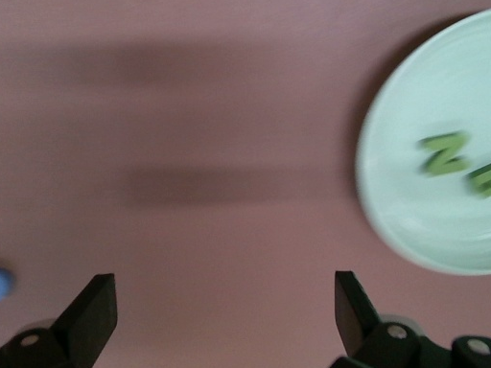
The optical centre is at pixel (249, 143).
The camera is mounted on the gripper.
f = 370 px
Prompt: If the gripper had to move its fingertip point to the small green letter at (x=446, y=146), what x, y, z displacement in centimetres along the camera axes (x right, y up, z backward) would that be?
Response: (15.5, 5.8, -10.8)

